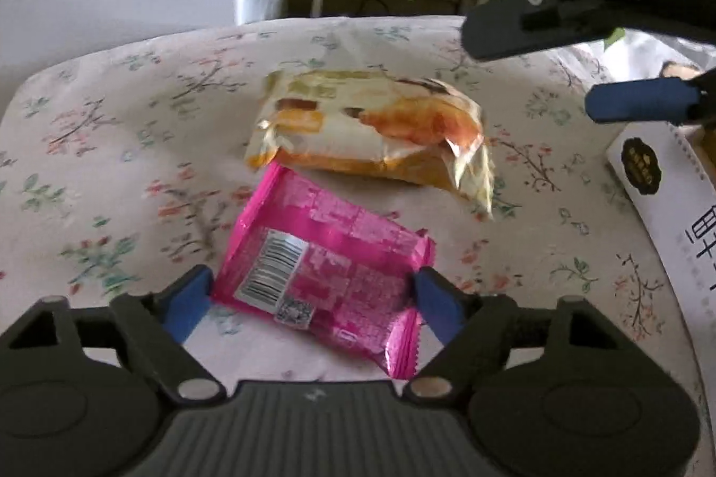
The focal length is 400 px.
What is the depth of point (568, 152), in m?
0.233
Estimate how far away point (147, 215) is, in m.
0.176
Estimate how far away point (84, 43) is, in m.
0.286
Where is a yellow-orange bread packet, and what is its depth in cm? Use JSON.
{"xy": [376, 123], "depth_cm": 16.4}
